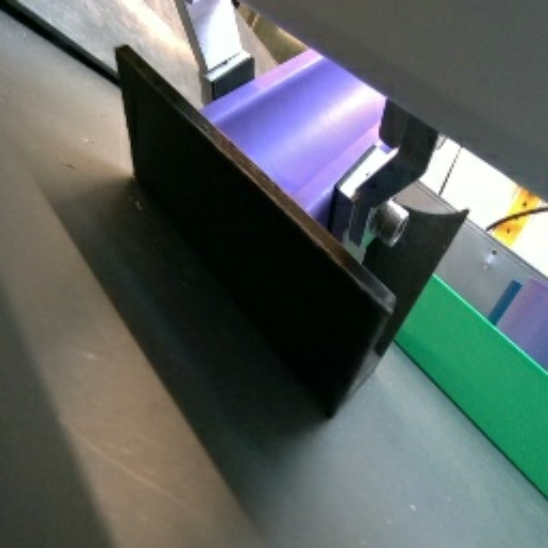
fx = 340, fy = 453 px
Input: Taking depth into account, what's the distance between the surface at (275, 442) and the surface at (313, 435)? Tell me briefly.
Output: Best guess: 17 mm.
Input: What is the depth value of the surface at (28, 200)? Tell me briefly.
Output: Around 89 mm.
Input: which one is more distant the surface at (165, 414) or the surface at (50, 212)
Tell me briefly.
Output: I'd go with the surface at (50, 212).
